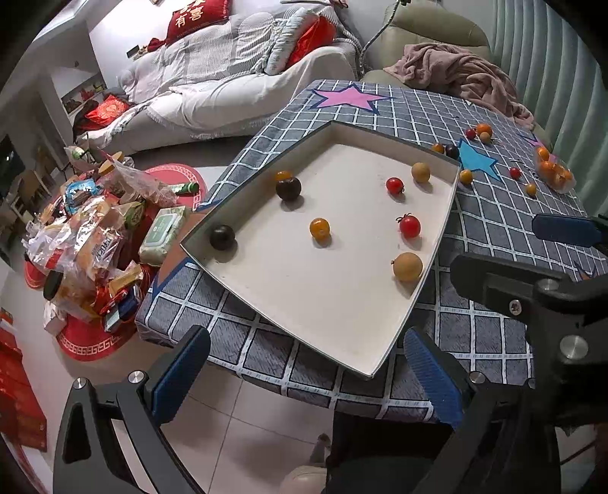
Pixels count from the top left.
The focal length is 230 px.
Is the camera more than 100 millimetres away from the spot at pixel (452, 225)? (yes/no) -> Yes.
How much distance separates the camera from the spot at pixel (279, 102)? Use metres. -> The depth is 0.93 metres.
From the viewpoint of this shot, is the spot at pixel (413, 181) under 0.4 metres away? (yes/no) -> Yes.
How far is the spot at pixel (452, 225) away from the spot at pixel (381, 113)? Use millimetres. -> Straight line: 317 millimetres.
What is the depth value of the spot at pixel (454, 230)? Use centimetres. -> About 22 centimetres from the camera.
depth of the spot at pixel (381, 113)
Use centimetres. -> 40 centimetres, roughly.
